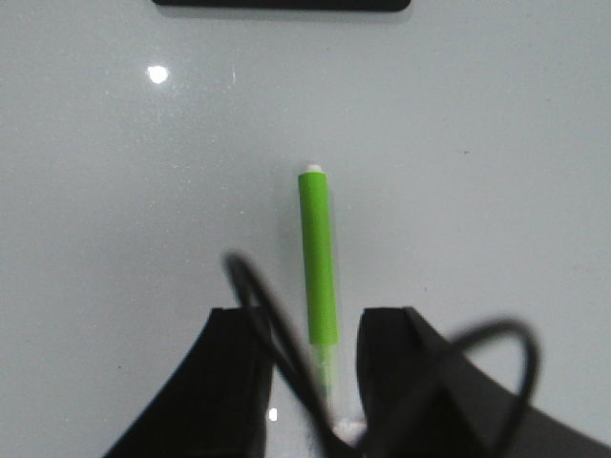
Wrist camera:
Range to the spot at pixel (410, 344) (centimeters)? Roughly is fine. Reply in plain English.
Approximately 10 cm.
please estimate depth for the spot at pixel (365, 305)
Use centimeters. Roughly is fine. Reply in plain English.
25 cm from the camera.
Say the depth of the spot at pixel (594, 93). Use centimeters. Roughly is fine. Reply in plain English.
28 cm.
How distant is the spot at pixel (259, 300) from the spot at pixel (452, 67) (centimeters)? Roughly is fine. Reply in plain English.
Close to 17 cm.
distance camera the spot at pixel (578, 381)
Use centimeters. Roughly is fine. Reply in plain English.
It's about 25 cm away.
Give the depth of the spot at pixel (151, 86) relative to the camera. Use centimeters. Roughly is fine. Reply in plain English.
That's 27 cm.
